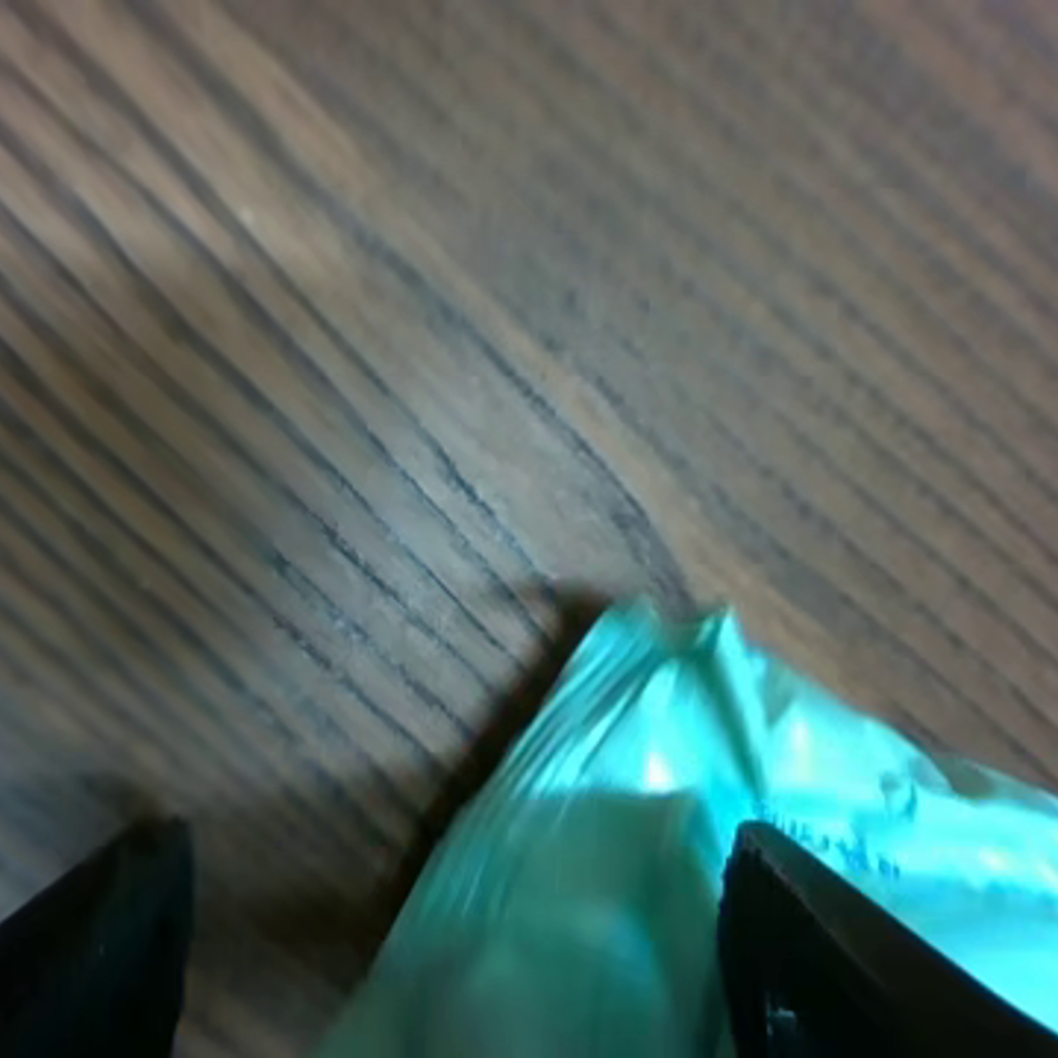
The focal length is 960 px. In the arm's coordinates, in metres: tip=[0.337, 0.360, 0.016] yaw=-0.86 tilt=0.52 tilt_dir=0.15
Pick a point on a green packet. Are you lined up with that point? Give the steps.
Green packet: at (551, 950)
Where the gripper would land: (401, 814)
Gap right in the picture: about 0.011 m
Gap up in the picture: about -0.010 m
Picture right, in the arm's axes = (cos(yaw), sin(yaw)) = (cos(-0.86), sin(-0.86)) = (0.652, -0.758)
Picture up, in the arm's axes = (-sin(yaw), cos(yaw)) = (0.758, 0.652)
Move = gap right * picture right + gap up * picture up = 0.011 * (0.652, -0.758) + (-0.010) * (0.758, 0.652) = (0.000, -0.015) m
New position = tip + move = (0.337, 0.360) + (0.000, -0.015) = (0.337, 0.345) m
Distance to move = sqrt(0.000^2 + (-0.015)^2) = 0.015 m
Lined up (within 0.02 m)? 0.015 < 0.02, so yes
